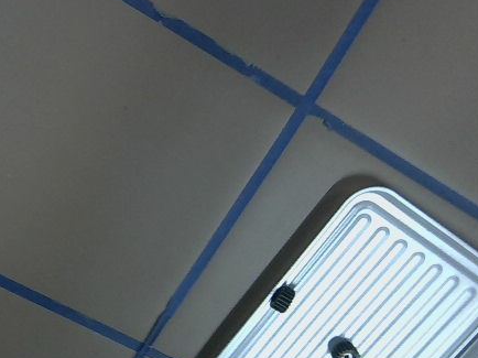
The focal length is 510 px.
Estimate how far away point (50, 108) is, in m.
0.37
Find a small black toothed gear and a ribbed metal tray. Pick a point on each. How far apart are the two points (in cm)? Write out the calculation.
Small black toothed gear: pixel (283, 295), depth ≈ 40.8 cm
Ribbed metal tray: pixel (386, 281), depth ≈ 41.6 cm
Difference in the image plane ≈ 8.6 cm
Depth difference = 41.6 − 40.8 = 0.8 cm
Total distance = √(difference in the image plane² + depth difference²) = √(8.6² + 0.8²) = 8.6 cm
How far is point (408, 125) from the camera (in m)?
0.38
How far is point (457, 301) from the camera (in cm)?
42.4
